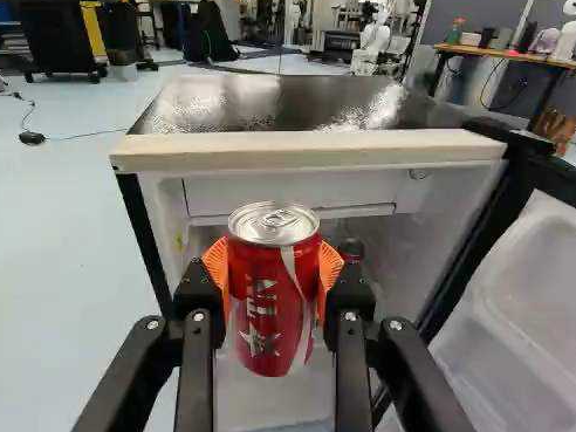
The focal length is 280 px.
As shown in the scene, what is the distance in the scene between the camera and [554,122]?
2480 mm

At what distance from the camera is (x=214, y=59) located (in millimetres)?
5084

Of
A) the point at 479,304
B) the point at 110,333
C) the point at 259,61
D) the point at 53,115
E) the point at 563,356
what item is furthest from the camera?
the point at 259,61

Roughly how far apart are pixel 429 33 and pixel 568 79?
1.33 metres

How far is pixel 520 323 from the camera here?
0.33 metres

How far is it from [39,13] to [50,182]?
113.92 inches

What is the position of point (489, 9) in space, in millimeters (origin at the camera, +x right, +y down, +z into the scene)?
(1851, -1888, 2502)

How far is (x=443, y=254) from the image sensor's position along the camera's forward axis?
1.468 ft

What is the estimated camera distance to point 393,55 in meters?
2.76

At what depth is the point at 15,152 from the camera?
185.1cm

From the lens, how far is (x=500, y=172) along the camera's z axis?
1.163 ft

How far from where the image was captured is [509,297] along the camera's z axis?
1.101 feet

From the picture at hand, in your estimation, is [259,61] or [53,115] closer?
[53,115]

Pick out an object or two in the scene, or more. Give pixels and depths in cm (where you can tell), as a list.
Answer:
- red can (272, 313)
- fridge door (528, 319): 32.5 cm

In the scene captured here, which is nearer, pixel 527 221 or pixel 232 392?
pixel 527 221

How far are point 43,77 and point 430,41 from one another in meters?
4.91

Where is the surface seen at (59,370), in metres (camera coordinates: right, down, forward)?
(-0.670, 0.453, 0.801)

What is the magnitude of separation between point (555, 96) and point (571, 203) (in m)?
3.49
